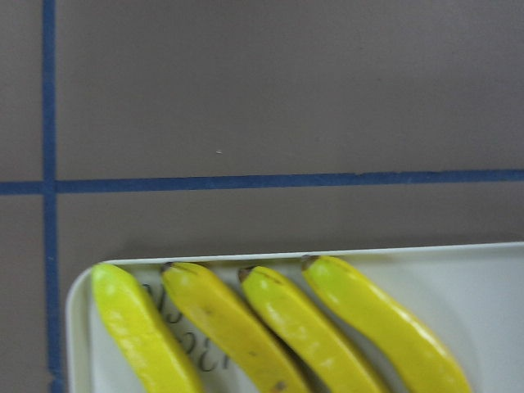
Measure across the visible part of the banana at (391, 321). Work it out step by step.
Actual size ≈ 3.2 cm
Edges: (371, 341), (405, 308)
Apparent size = √((405 - 371)² + (341 - 308)²) = 47 px
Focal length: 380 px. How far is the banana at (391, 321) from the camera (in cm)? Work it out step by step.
Distance = focal length · actual size / apparent size = 380 · 3.2 / 47 = 25.9 cm
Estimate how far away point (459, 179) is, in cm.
30.0
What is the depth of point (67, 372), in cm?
27.8
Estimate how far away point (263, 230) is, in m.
0.295
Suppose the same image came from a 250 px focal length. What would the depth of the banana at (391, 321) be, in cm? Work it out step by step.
Distance = focal length · actual size / apparent size = 250 · 3.2 / 47 = 17.0 cm
